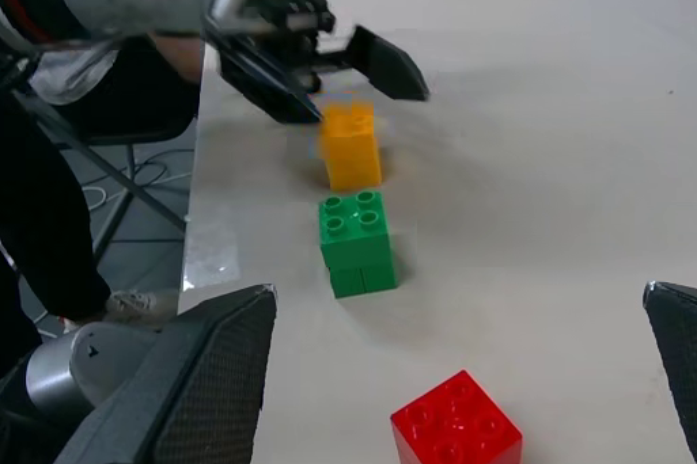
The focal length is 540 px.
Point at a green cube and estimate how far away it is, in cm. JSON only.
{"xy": [355, 238], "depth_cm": 23.5}
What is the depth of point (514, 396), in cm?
21.0
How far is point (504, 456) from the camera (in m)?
0.163
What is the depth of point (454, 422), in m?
0.167
